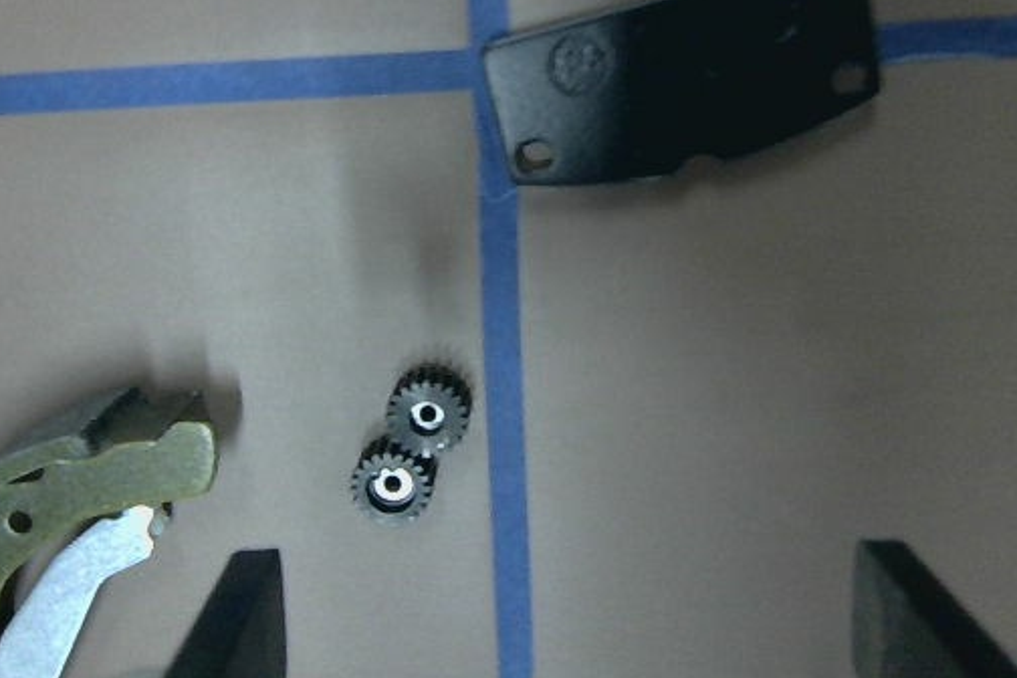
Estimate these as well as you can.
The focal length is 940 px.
1. Judging by the image, how wide do you think the gear @ 428,412 is in centimetres?
Approx. 2.1 centimeters
2. Could you estimate how far the gear @ 428,412 is from the camera in centimetres?
Approx. 24.3 centimeters
